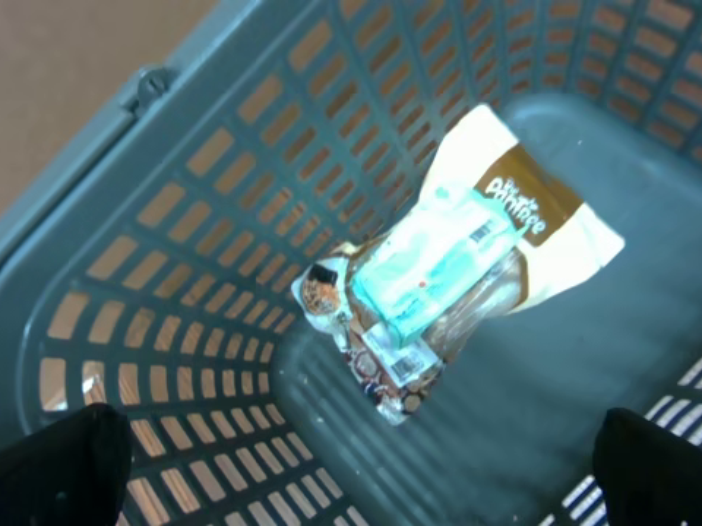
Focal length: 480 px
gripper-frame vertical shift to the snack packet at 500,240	down 2.3 inches
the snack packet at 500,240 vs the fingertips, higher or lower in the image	higher
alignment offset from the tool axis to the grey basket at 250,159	left 2.1 inches and up 0.4 inches
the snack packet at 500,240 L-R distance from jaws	right 4.1 inches
